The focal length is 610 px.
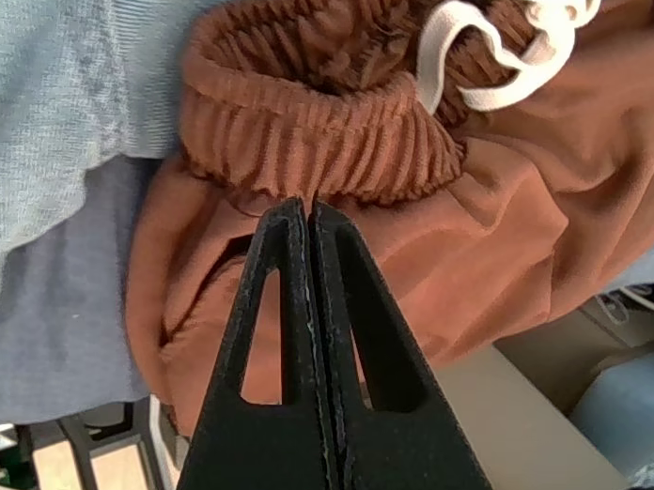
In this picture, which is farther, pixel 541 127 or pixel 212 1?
pixel 541 127

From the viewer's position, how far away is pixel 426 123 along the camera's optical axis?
18.3cm

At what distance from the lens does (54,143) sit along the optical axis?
0.521 feet

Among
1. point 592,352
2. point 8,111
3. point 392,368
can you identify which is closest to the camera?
point 392,368

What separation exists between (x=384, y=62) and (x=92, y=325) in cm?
14.5

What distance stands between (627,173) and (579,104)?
49 millimetres

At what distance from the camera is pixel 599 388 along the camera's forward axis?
4.099 ft

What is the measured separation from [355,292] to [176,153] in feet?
0.313

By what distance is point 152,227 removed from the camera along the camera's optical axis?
190 millimetres

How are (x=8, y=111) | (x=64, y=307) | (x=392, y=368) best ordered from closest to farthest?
(x=392, y=368) → (x=8, y=111) → (x=64, y=307)

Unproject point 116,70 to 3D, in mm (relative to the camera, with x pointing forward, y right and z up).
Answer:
(158, -57, 47)

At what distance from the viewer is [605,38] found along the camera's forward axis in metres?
0.232

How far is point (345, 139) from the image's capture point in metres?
0.164

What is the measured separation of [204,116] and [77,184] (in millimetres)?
47

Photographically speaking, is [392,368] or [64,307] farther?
[64,307]

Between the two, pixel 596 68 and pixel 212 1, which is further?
pixel 596 68

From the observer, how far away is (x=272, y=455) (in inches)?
3.08

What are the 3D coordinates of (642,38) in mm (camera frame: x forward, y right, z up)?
(232, 112, 75)

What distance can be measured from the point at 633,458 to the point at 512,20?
4.201 feet

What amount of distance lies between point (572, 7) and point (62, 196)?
6.60 inches

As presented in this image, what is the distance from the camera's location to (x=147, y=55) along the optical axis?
0.161m

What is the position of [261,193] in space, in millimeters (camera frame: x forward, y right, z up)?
(170, -19, 14)

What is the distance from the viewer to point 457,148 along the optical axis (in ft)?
0.667
